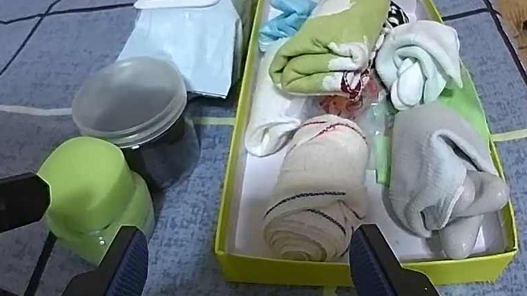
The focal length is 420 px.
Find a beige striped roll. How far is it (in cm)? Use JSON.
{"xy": [318, 196], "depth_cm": 19.0}
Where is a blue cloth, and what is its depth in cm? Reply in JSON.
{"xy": [280, 20], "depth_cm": 30.8}
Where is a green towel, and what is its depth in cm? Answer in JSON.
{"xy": [331, 46], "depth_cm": 21.2}
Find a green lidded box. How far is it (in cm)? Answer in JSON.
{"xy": [90, 190], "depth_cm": 19.0}
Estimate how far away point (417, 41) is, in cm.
24.9
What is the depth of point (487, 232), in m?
0.191
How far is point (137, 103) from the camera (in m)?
0.236
